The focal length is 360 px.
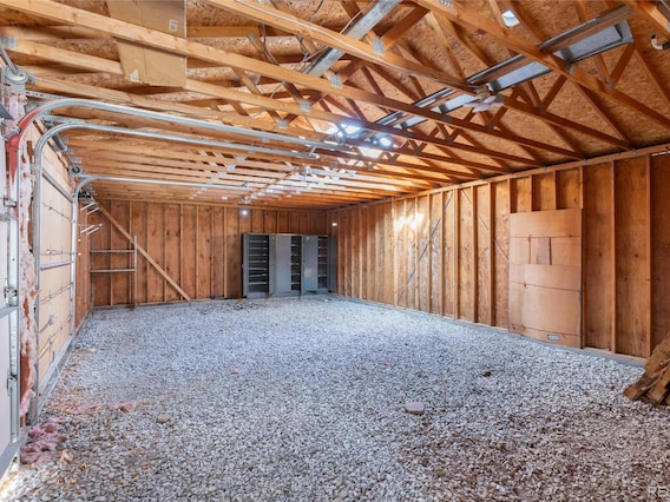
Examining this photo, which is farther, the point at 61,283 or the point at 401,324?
the point at 401,324

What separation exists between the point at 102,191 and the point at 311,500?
8.47m

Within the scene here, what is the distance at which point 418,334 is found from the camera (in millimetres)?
6149

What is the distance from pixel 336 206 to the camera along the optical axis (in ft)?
36.3

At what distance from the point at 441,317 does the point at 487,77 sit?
536 cm

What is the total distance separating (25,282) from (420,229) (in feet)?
22.8

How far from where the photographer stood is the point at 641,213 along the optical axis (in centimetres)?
463

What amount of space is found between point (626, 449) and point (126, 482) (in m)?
3.33

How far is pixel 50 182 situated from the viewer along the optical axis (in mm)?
4042

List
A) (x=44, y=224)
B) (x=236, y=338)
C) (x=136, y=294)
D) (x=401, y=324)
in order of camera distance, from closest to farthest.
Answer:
(x=44, y=224), (x=236, y=338), (x=401, y=324), (x=136, y=294)

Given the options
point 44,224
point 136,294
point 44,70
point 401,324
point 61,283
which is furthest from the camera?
point 136,294

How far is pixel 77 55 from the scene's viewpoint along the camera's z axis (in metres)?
2.54

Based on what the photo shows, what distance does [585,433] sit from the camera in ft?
8.92

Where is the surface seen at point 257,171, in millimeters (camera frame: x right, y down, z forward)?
(-1352, -1400, 6316)

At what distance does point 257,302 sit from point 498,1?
857 centimetres

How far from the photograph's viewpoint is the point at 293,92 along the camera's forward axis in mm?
3475

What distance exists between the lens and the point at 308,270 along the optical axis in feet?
36.1

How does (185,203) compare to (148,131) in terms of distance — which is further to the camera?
(185,203)

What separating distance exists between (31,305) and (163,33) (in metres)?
2.21

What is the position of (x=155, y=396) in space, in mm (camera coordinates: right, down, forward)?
(-1718, 1396, 3471)

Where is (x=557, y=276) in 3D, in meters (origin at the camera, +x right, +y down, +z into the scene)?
(3.40, 0.39, 5.33)

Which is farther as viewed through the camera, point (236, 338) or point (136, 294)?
point (136, 294)

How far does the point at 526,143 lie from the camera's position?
4397 mm
